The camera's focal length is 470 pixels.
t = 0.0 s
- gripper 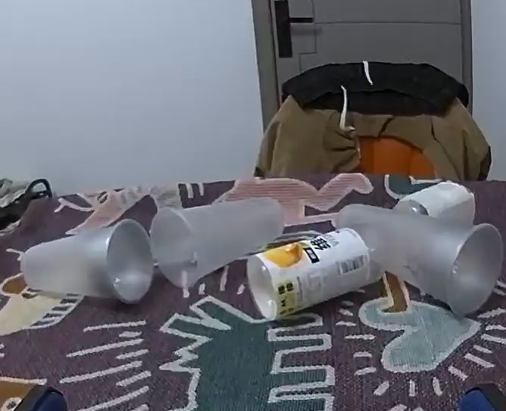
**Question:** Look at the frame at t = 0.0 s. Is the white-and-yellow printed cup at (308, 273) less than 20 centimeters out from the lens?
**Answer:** No.

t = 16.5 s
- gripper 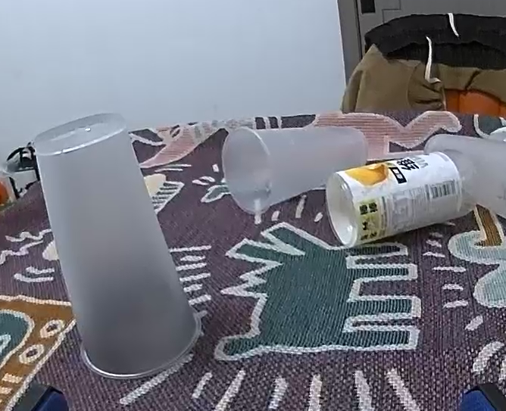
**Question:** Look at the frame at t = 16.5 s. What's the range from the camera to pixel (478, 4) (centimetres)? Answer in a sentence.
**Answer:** The photo places pixel (478, 4) at a depth of 155.9 centimeters.

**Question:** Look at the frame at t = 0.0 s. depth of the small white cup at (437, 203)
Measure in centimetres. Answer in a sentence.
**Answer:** The scene depth at the small white cup at (437, 203) is 50.3 centimeters.

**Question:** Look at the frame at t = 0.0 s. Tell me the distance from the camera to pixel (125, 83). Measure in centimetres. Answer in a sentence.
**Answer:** The distance between the lens and pixel (125, 83) is 189.6 centimeters.

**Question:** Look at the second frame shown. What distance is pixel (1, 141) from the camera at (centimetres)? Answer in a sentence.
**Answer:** The z-distance from the camera to pixel (1, 141) is 235.2 centimeters.

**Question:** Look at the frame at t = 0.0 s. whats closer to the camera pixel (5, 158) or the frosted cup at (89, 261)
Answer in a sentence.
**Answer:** Weighing pixel (5, 158) against the frosted cup at (89, 261) for camera distance, the nearer is the frosted cup at (89, 261).

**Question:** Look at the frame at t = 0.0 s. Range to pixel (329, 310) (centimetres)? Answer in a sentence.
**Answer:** Measured from the camera, pixel (329, 310) is 43.1 centimeters away.

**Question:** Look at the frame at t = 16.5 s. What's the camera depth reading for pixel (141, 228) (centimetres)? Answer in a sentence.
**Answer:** The camera is separated from pixel (141, 228) by 26.3 centimeters.

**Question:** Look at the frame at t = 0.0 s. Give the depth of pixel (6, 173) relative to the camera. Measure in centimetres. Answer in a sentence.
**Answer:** In camera coordinates, pixel (6, 173) has a depth of 207.5 centimeters.

